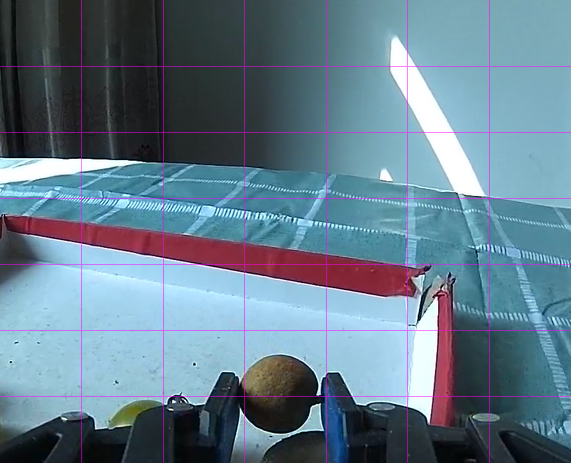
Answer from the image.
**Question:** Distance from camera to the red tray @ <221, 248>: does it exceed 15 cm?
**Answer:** Yes.

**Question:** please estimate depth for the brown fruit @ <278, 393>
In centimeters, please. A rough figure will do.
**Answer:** Close to 13 cm.

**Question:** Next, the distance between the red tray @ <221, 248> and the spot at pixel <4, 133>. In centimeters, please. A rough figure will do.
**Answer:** They're about 87 cm apart.

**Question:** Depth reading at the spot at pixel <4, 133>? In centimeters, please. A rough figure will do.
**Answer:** The depth is 90 cm.

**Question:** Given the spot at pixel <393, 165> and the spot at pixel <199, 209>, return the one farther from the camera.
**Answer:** The spot at pixel <393, 165> is the farther one.

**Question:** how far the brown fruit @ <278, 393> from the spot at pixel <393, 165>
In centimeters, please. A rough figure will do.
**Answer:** About 98 cm.

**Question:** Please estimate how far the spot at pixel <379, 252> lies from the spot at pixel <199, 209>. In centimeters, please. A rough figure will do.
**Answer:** roughly 17 cm

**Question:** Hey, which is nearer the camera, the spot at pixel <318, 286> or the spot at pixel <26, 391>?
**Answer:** The spot at pixel <26, 391> is closest.

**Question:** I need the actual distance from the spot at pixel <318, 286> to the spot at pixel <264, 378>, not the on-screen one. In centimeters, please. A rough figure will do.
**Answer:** That's roughly 15 cm.

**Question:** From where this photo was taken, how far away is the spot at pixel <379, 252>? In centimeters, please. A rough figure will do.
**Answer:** It's 37 cm away.

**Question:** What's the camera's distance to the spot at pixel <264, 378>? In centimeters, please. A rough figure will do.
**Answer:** Close to 13 cm.

